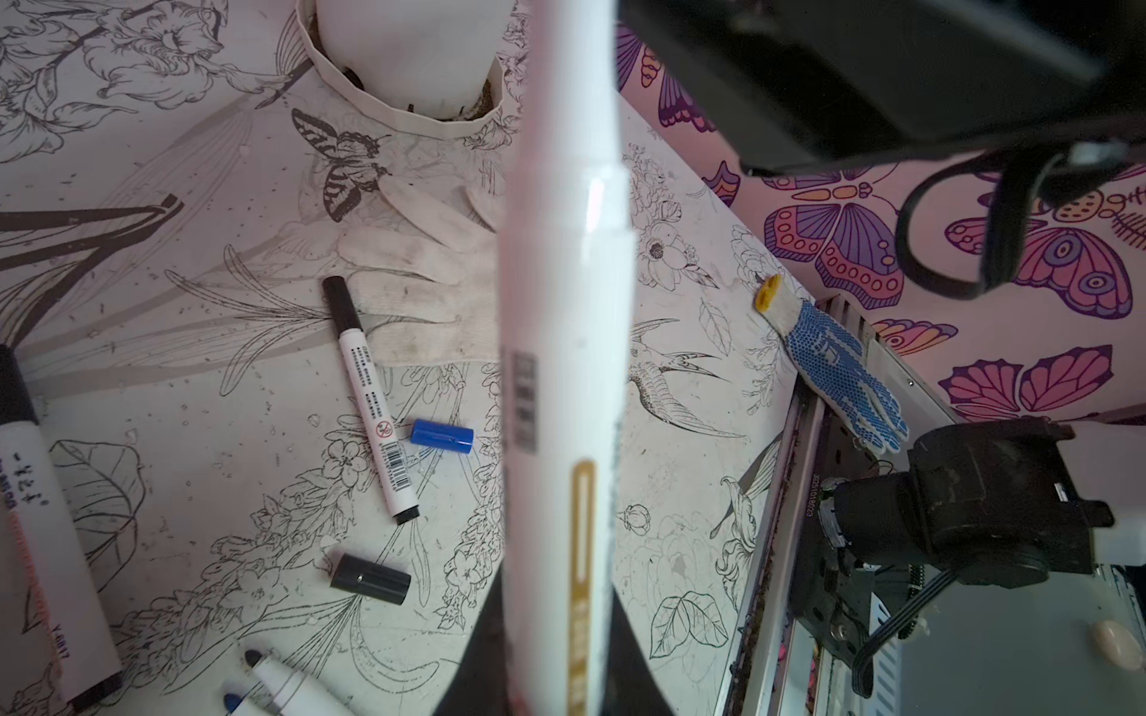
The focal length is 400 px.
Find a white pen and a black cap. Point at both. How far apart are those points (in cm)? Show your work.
White pen: at (400, 490), depth ≈ 20.6 cm
Black cap: at (364, 577), depth ≈ 18.7 cm
Gap across the image ≈ 3.3 cm
Depth gap = 20.6 - 18.7 = 1.9 cm
Total distance = √(gap across the image² + depth gap²) = √(3.3² + 1.9²) = 3.8 cm
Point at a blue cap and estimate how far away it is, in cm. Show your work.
Position in the image: (439, 436)
Edge pixels: (412, 431), (472, 442)
Size in the image = √((472 - 412)² + (442 - 431)²) = 61 px
Real size ≈ 3.4 cm
Distance from the camera = focal length × real size / size in the image = 400 × 3.4 / 61 = 22.3 cm
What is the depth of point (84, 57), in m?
0.232
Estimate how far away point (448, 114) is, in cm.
33.4
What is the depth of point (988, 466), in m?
0.254
